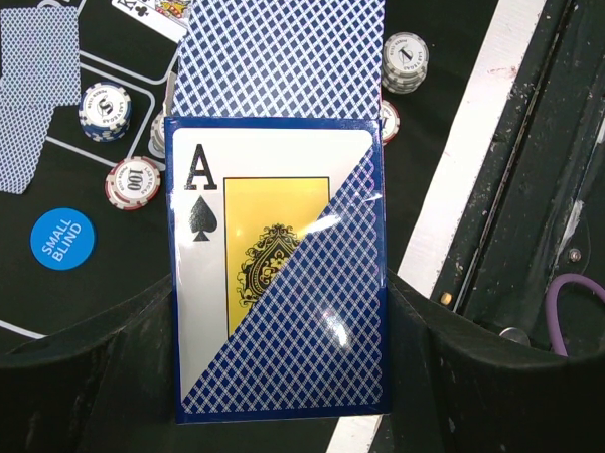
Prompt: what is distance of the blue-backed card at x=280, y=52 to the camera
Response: 12.2 cm

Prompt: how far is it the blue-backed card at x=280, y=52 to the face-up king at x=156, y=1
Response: 28.9 cm

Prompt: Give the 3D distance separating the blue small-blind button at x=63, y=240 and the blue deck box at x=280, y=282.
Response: 27.7 cm

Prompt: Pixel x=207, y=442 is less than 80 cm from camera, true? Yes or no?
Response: yes

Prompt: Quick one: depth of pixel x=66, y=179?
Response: 32.5 cm

